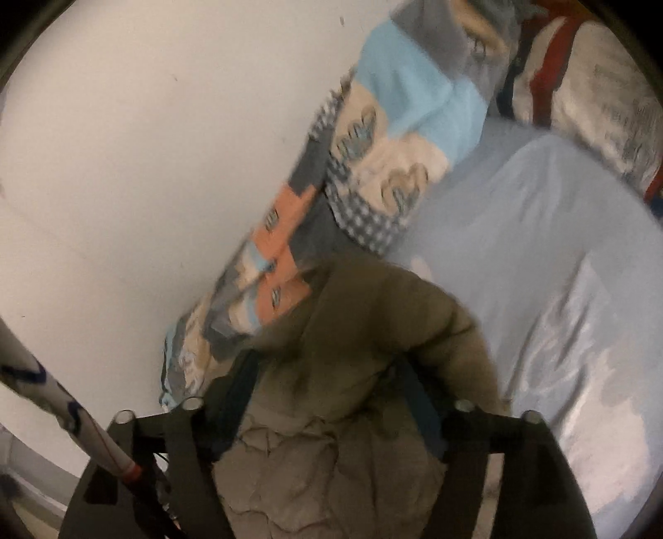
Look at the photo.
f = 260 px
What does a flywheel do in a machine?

A flywheel stores rotational energy and helps keep the machine's speed steady.

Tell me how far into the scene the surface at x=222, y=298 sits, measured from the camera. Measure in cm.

61.3

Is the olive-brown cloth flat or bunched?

Bunched

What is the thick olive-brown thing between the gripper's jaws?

A quilted blanket

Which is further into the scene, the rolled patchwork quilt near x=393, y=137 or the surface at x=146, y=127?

surface at x=146, y=127

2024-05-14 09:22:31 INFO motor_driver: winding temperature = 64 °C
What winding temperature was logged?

The logged winding temperature was 64 °C.

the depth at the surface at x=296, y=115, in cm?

67.2

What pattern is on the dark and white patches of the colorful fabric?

Checked gingham

